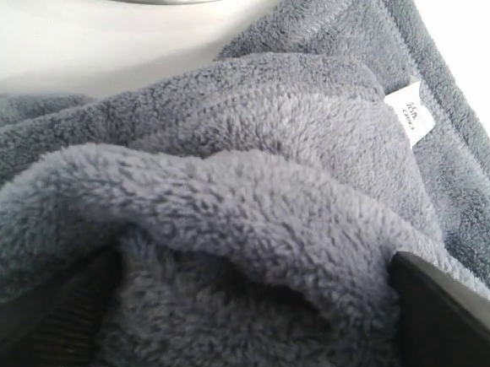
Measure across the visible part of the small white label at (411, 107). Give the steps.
True span ≈ 2.7 cm
Edge pixels: (400, 89), (426, 133)
Span in pixels = √((426 − 400)² + (133 − 89)²) = 51 px
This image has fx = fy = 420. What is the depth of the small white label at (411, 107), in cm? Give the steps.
Distance from the camera = focal length × true span / span in pixels = 420 × 2.7 / 51 = 22.2 cm
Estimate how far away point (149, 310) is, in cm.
9.3
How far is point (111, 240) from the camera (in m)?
0.099
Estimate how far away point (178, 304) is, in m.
0.093
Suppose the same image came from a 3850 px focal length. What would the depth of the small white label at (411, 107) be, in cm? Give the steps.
Distance from the camera = focal length × true span / span in pixels = 3850 × 2.7 / 51 = 203.8 cm
